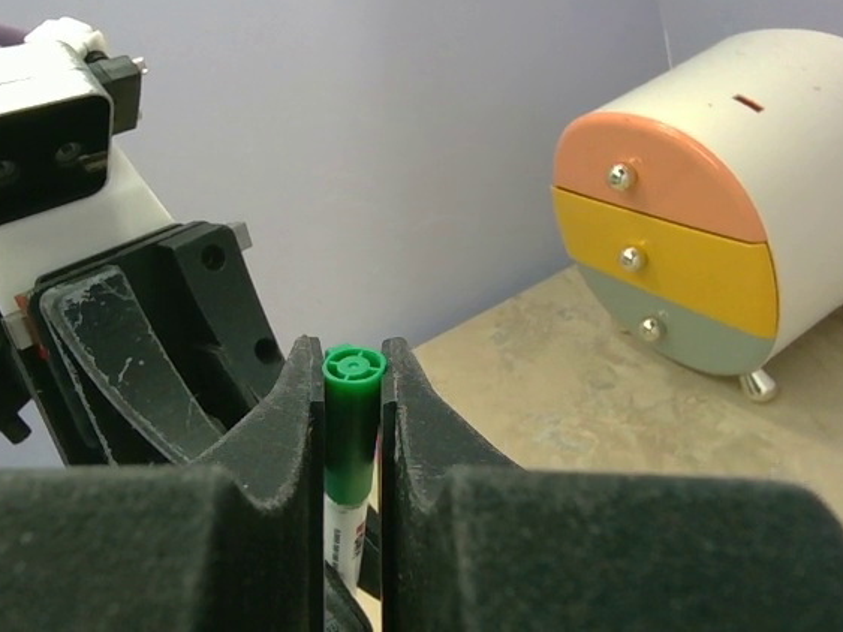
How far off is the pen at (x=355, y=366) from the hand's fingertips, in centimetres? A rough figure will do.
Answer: The fingertips are 3 centimetres from the pen at (x=355, y=366).
